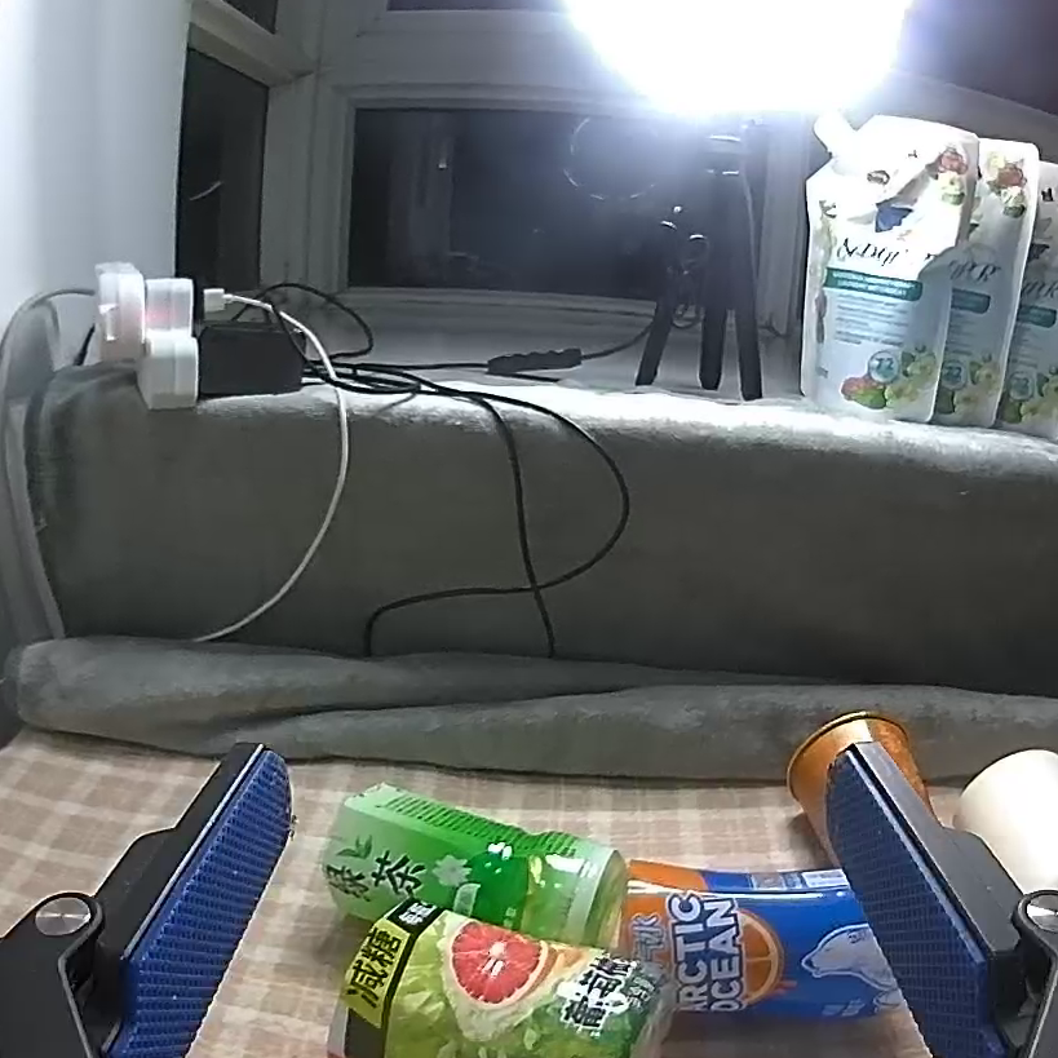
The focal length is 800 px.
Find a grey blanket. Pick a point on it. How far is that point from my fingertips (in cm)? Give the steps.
Where the fingertips would meet: at (557, 745), depth ≈ 13.1 cm
Grey blanket: at (441, 707), depth ≈ 43.4 cm
Forward = object depth - fingertip depth = 43.4 - 13.1 = 30.3 cm
Right of the fingertips ≈ -6.5 cm
Down from the fingertips ≈ 6.0 cm
Total distance = sqrt(forward^2 + right^2 + down^2) = sqrt(30.3^2 + (-6.5)^2 + 6.0^2) = 31.6 cm
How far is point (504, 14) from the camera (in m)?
0.968
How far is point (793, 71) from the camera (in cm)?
43.1
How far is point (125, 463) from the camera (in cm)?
42.3
